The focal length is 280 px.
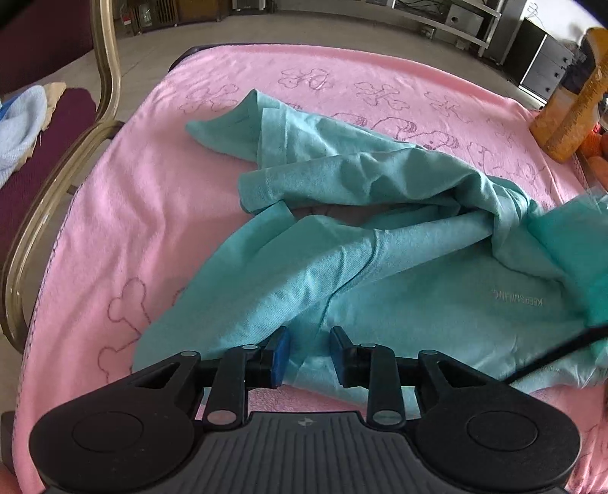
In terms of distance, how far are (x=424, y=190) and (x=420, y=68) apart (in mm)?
314

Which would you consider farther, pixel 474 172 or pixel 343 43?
pixel 343 43

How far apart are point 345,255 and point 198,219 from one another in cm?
11.6

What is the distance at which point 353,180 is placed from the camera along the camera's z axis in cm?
17.4

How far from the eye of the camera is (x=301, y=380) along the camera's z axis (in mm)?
143

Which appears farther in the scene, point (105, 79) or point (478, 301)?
point (105, 79)

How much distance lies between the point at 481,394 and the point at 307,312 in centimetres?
9.8

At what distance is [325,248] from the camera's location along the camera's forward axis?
5.67 inches

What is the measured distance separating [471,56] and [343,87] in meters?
2.223

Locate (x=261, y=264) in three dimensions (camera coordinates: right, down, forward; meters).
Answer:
(-0.025, -0.001, 0.152)

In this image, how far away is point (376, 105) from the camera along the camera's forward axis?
0.920 ft

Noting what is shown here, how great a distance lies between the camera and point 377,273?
0.153 metres

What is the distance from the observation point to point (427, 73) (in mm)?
331

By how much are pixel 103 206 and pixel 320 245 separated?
0.640ft

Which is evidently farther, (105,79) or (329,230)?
(105,79)

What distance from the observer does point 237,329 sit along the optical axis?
0.398ft

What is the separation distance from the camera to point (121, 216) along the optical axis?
19.3cm

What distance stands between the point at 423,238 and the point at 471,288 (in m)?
0.058

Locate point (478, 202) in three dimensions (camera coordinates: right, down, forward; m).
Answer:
(0.121, -0.045, 0.169)

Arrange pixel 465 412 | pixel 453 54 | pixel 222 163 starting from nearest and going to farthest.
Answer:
pixel 465 412 < pixel 222 163 < pixel 453 54

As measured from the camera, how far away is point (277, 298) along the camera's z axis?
13.0cm

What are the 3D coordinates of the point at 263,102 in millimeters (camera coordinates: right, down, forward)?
(-36, -136, 205)

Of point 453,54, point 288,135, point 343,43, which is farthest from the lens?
point 453,54
